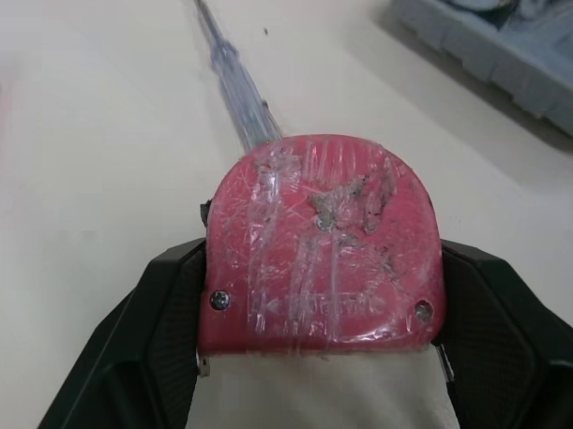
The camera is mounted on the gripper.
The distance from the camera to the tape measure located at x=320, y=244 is 8.3 cm.
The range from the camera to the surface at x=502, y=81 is 13.9 cm.
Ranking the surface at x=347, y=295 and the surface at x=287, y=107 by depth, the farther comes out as the surface at x=287, y=107.
